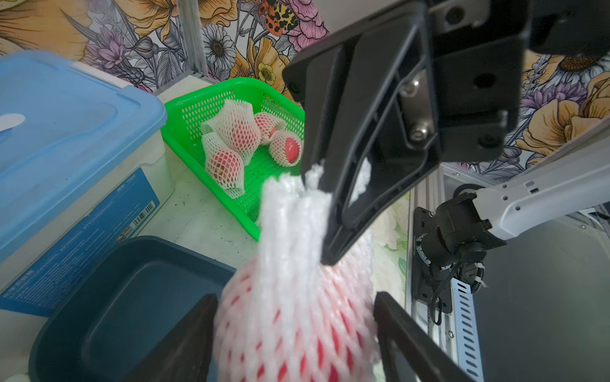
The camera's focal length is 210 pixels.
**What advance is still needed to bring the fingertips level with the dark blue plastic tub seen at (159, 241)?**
17.5 centimetres

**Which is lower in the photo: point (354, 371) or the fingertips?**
point (354, 371)

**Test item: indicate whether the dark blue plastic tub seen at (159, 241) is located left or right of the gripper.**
left

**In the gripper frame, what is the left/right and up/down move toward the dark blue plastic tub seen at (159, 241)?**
left: 19.7 centimetres, down: 11.6 centimetres

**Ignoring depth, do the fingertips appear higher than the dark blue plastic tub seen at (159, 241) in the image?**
no

